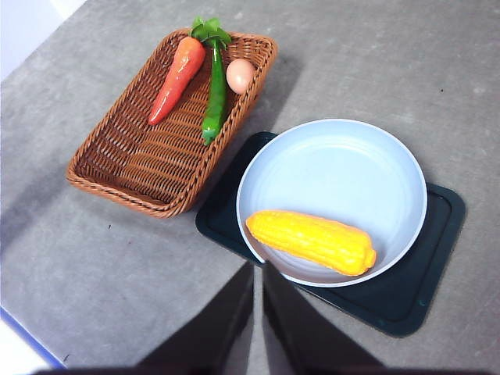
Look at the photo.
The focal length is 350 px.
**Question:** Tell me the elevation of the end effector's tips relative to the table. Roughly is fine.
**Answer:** about 10 in

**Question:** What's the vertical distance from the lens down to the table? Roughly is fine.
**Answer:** about 14 in

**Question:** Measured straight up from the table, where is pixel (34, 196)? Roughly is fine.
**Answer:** about 0 in

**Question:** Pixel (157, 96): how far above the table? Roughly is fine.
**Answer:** about 1 in

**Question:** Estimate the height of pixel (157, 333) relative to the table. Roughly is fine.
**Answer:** about 0 in

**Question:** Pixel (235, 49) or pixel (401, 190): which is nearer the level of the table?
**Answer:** pixel (401, 190)

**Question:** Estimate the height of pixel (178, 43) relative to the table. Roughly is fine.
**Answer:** about 2 in

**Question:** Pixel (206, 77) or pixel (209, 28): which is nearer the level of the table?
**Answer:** pixel (206, 77)

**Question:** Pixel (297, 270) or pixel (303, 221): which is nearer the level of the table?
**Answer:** pixel (297, 270)

